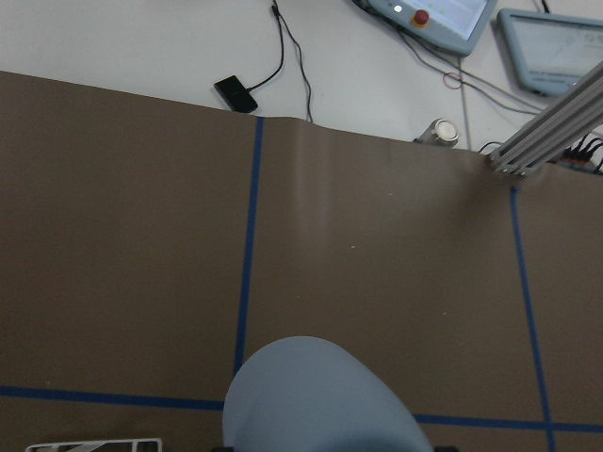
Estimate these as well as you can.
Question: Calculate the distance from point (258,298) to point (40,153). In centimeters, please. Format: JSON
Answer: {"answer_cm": 34.3}

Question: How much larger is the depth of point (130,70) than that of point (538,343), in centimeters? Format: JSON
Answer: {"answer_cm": 10.4}

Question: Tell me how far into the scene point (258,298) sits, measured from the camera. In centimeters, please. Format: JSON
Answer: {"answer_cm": 56.4}

